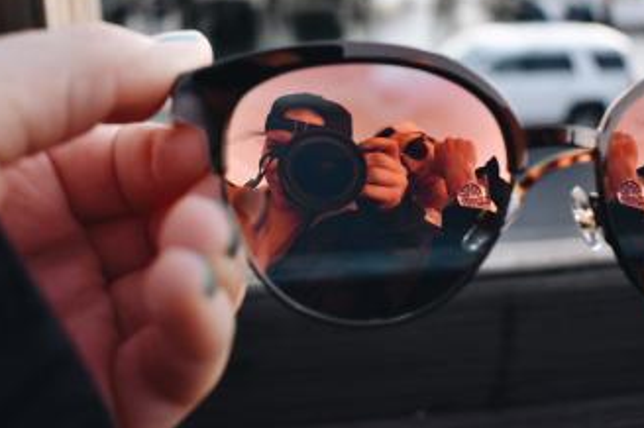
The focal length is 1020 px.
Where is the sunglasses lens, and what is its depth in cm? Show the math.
Position in the image: (366, 189)
Opposite edges: (226, 169), (507, 205)
Span in pixels = √((507 − 226)² + (205 − 169)²) = 283 px
True span ≈ 5.5 cm
Distance = focal length × true span ÷ span in pixels = 1020 × 5.5 ÷ 283 = 19.8 cm
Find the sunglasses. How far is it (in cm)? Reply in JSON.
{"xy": [474, 173], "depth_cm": 20.4}
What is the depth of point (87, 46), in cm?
15.6
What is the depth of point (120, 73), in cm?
16.0
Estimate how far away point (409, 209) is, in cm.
20.4
